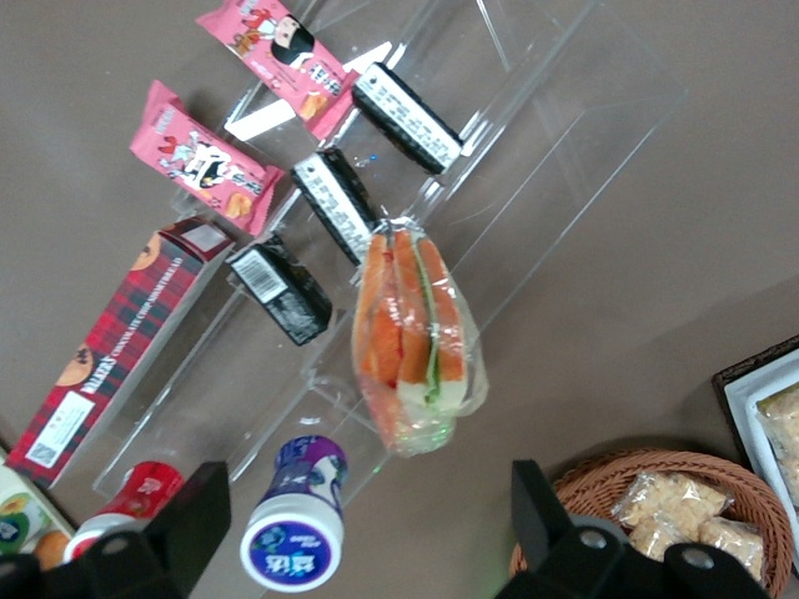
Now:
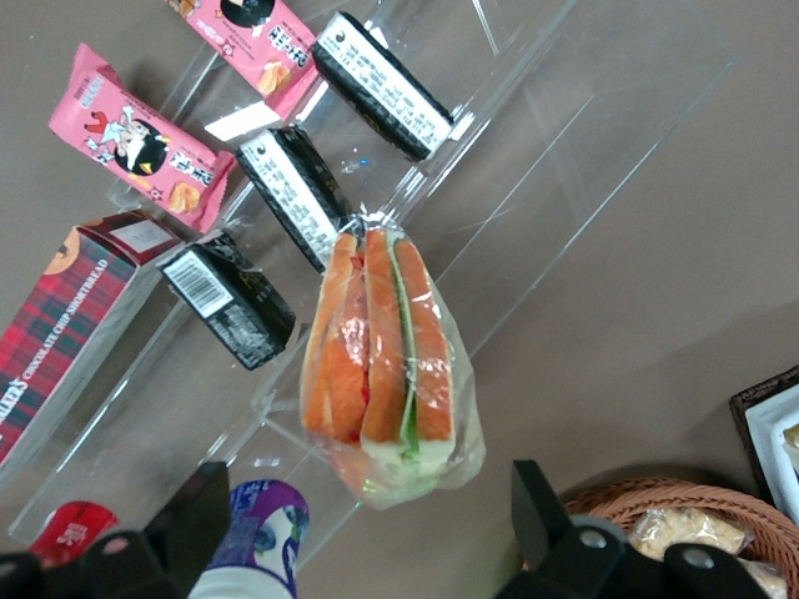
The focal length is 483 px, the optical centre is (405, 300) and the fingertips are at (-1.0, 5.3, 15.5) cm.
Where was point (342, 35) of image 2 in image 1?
[375, 78]
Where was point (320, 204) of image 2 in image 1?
[357, 210]
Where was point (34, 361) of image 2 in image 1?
[121, 341]
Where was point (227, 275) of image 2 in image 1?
[281, 268]
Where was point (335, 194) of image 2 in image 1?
[367, 202]
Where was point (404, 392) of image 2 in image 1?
[428, 350]
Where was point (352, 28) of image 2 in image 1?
[383, 72]
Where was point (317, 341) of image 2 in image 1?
[363, 315]
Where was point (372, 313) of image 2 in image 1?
[403, 294]
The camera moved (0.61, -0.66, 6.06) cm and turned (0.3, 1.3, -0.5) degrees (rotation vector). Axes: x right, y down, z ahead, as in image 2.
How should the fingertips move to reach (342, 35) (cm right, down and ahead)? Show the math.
Match in image 1: (375, 78)
Lens distortion: small
Corrected for the turn = (375, 78) rotated by (-0.3, -1.3, 0.5) degrees = (366, 80)
Shift in y = 80 − 35 = 45 px
Pixels from centre = 80 − 300 = -220 px
Depth = (focal length × move down − pixels from centre × move ahead) ÷ shift = (483 × (-0.66) − (-220) × 6.06) ÷ 45 = (-318.78 − (-1333.2)) ÷ 45 = 1014.42 ÷ 45 = 22.5 cm
Right of the camera = (x − centre x) × depth ÷ focal length = (342 − 405) × 22.5 ÷ 483 = -2.9 cm
Down from the camera = (y − centre y) × depth ÷ focal length = (35 − 300) × 22.5 ÷ 483 = -12.3 cm
Offset = (right, down, depth) − fingertips = (-2.9, -12.3, 22.5) − (-1.0, 5.3, 15.5) = (-1.9, -17.6, 7.0) cm
Between the fingers? no
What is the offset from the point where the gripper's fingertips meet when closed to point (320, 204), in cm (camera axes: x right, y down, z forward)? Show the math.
Match in image 1: (357, 210)
Lens distortion: small
Corrected for the turn = (357, 210) rotated by (-0.3, -1.3, 0.5) degrees = (347, 212)
Shift in x = 347 − 320 = 27 px
Pixels from centre = 347 − 405 = -58 px
Depth = (focal length × move right − pixels from centre × move ahead) ÷ shift = (483 × 0.61 − (-58) × 6.06) ÷ 27 = (294.63 − (-351.48)) ÷ 27 = 646.11 ÷ 27 = 23.9 cm
Right of the camera = (x − centre x) × depth ÷ focal length = (320 − 405) × 23.9 ÷ 483 = -4.2 cm
Down from the camera = (y − centre y) × depth ÷ focal length = (204 − 300) × 23.9 ÷ 483 = -4.8 cm
Offset = (right, down, depth) − fingertips = (-4.2, -4.8, 23.9) − (-1.0, 5.3, 15.5) = (-3.2, -10.1, 8.4) cm
Between the fingers? no
